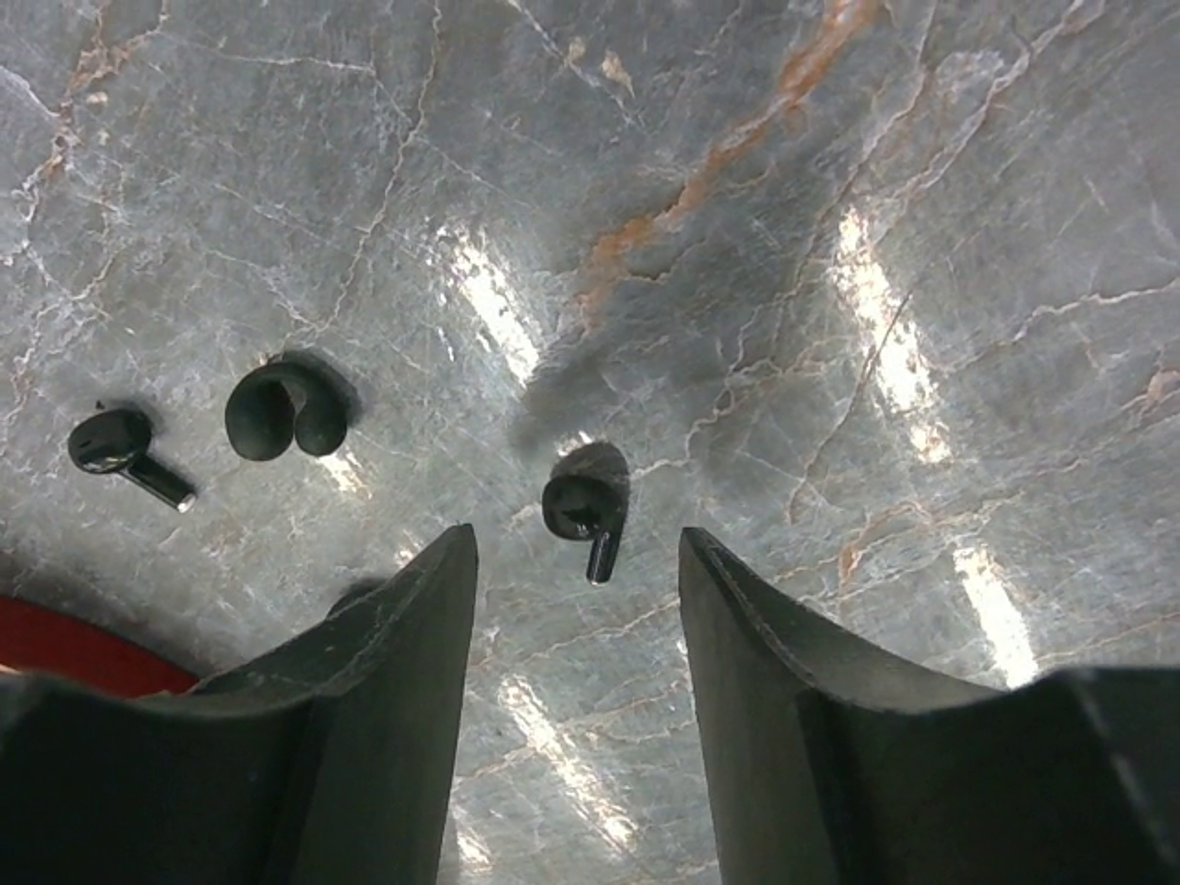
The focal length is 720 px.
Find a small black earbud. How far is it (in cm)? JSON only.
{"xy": [264, 423], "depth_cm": 16.2}
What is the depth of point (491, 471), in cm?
17.1
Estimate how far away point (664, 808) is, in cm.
22.2
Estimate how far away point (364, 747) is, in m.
0.07
